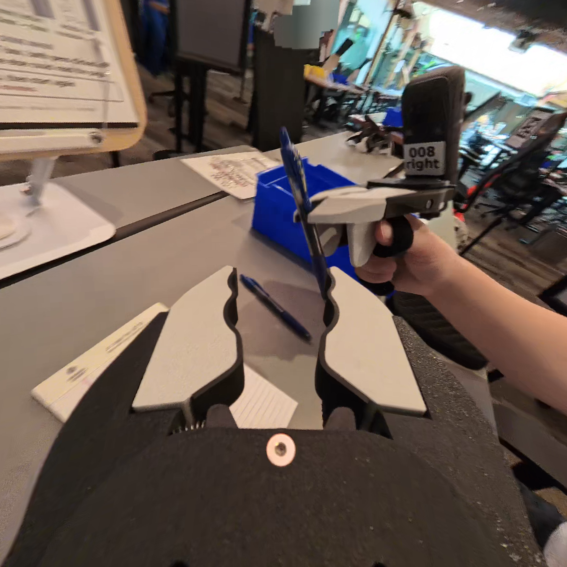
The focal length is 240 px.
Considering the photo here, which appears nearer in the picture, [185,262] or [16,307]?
[16,307]

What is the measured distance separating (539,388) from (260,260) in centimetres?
39.9

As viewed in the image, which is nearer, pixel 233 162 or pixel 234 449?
pixel 234 449

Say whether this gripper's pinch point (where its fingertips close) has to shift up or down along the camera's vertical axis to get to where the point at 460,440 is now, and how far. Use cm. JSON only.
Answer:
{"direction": "down", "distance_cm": 4.4}

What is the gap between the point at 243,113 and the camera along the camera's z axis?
12.018 ft

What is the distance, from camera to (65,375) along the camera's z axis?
21.4 cm

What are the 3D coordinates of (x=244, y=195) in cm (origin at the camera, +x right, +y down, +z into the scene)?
(-8.7, -19.9, 53.4)

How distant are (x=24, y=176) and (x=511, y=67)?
7611 mm

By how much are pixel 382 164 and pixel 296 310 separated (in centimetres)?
121.9

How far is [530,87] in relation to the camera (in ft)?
15.185

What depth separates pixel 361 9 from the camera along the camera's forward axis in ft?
16.065

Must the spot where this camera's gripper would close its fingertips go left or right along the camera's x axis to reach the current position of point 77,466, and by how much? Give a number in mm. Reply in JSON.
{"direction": "left", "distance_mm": 42}

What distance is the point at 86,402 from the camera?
6.1 centimetres

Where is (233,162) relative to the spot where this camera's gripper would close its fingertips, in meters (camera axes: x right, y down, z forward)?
(-0.134, -0.318, 0.495)

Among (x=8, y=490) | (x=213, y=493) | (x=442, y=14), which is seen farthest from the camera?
(x=442, y=14)

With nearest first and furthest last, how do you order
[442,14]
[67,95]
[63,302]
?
[67,95] → [63,302] → [442,14]

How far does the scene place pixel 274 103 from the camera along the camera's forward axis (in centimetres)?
107.5

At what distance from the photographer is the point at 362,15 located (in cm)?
493.4

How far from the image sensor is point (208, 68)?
28.15 inches

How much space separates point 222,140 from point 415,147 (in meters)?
2.966

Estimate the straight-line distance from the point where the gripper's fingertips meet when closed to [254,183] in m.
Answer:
0.511

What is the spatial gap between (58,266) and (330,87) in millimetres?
4388

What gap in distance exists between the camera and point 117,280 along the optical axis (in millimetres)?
297

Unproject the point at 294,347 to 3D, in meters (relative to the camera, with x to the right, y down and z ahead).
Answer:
(0.014, 0.083, 0.308)

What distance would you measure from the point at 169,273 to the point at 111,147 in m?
0.156

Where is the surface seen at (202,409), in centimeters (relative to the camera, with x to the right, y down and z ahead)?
(-2.2, 3.4, 6.5)

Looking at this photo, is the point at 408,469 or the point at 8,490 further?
the point at 8,490
